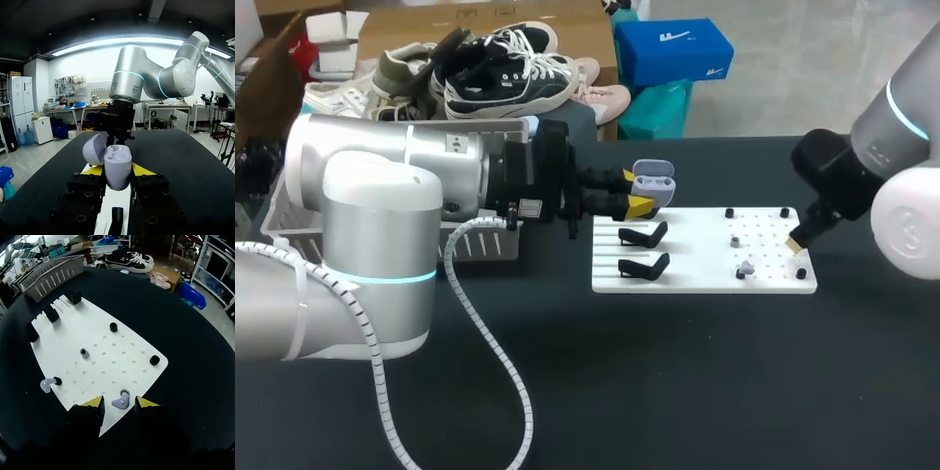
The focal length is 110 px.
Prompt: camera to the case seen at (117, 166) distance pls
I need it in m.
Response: 0.1

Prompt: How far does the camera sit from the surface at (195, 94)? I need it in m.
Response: 2.7

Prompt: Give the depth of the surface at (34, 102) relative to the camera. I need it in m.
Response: 2.8

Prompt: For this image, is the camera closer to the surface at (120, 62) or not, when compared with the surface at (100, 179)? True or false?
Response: false

